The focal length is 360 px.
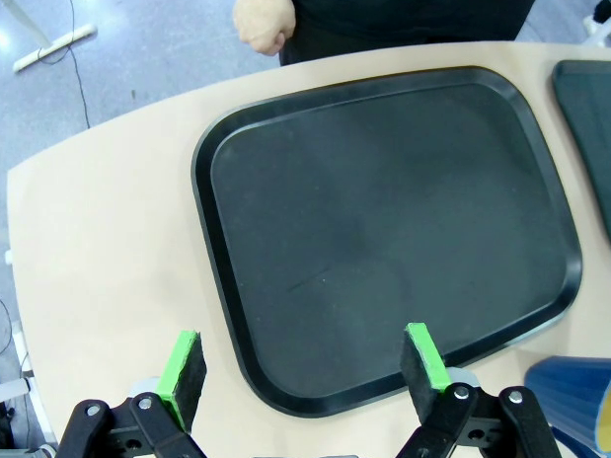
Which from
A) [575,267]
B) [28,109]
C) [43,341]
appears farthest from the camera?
[28,109]

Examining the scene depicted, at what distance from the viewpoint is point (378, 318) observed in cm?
27.9

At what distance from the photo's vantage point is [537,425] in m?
0.072

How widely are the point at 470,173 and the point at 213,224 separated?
23.3 cm

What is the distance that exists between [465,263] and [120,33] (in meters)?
1.650

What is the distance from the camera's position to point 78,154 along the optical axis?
29.3cm

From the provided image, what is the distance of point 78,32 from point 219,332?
67.82 inches

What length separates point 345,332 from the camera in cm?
27.6

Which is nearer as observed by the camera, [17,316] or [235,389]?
[235,389]

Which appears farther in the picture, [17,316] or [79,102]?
[79,102]

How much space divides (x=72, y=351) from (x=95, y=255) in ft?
0.304

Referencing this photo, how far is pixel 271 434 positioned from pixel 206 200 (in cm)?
20.1

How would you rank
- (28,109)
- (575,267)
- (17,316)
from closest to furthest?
(575,267)
(17,316)
(28,109)

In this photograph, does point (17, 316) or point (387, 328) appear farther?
point (17, 316)

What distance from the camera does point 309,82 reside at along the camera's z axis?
1.044ft

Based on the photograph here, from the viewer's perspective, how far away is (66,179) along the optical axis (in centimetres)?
28.9

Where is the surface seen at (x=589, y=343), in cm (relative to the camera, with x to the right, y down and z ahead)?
(31.1, 12.3, 28.7)

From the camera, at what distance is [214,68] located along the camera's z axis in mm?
1245

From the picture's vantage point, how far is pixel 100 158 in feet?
0.964

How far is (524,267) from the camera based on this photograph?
0.963 feet

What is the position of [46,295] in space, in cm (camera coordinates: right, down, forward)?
(-24.2, 6.1, 26.9)

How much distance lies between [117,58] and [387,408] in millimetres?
1573

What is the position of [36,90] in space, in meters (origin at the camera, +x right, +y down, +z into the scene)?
(-1.242, -0.652, 1.226)
